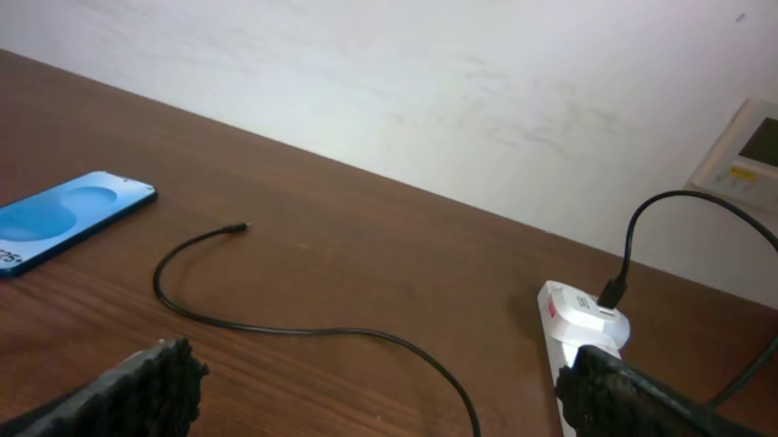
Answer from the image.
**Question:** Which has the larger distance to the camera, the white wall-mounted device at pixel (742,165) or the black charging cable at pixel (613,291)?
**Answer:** the white wall-mounted device

